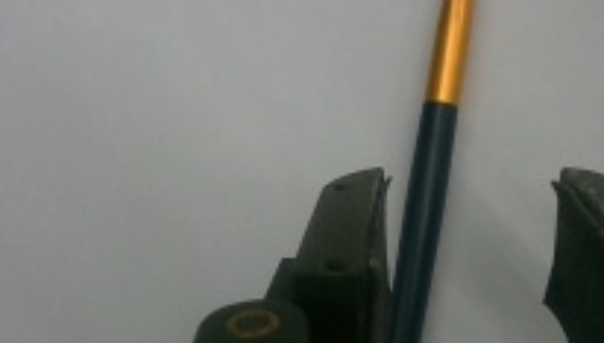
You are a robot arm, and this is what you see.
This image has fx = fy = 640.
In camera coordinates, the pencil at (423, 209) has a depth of 0.127 meters.
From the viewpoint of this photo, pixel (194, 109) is 0.148 meters away.
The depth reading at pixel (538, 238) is 0.125 meters.
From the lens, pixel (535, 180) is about 0.128 meters away.
